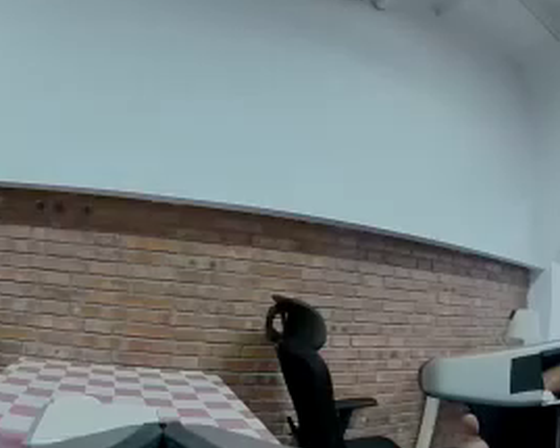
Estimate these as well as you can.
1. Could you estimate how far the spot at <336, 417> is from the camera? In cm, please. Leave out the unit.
86.0
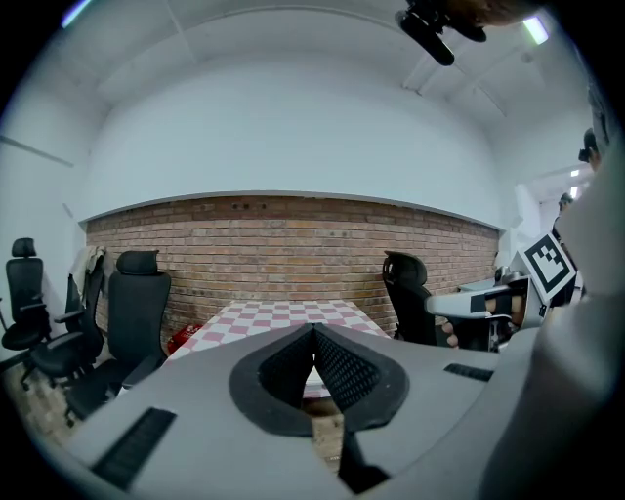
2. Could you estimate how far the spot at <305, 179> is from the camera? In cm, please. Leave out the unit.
79.4
